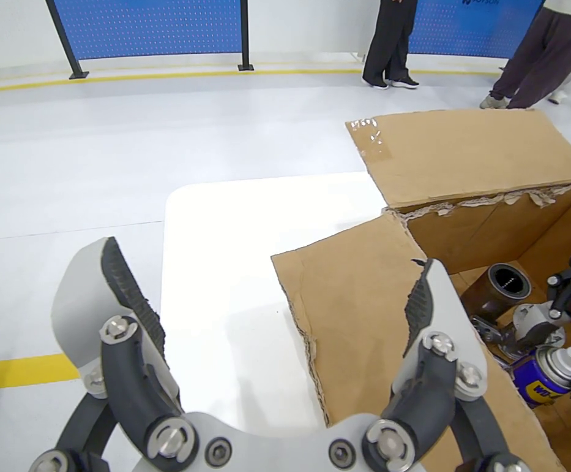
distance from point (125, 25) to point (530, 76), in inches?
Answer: About 122.8 in
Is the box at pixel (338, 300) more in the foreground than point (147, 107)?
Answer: Yes
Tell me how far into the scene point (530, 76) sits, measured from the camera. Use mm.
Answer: About 2004 mm
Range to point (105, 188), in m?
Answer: About 1.530 m
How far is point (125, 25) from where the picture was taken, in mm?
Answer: About 2340 mm
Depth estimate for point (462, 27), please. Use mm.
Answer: About 2803 mm
